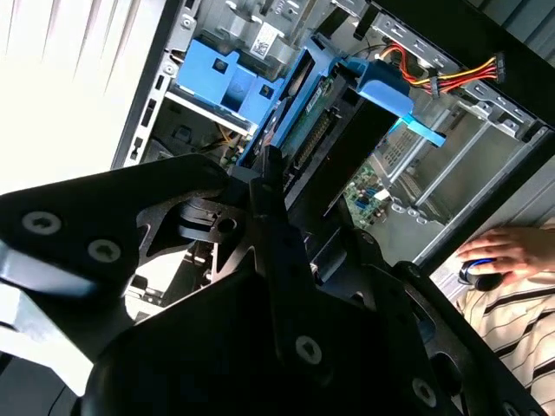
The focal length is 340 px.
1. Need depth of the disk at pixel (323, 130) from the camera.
13.4 cm
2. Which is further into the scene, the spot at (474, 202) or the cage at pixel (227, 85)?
The spot at (474, 202)
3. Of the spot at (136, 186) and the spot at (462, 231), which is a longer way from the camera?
The spot at (462, 231)
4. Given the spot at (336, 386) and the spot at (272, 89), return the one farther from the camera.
The spot at (272, 89)
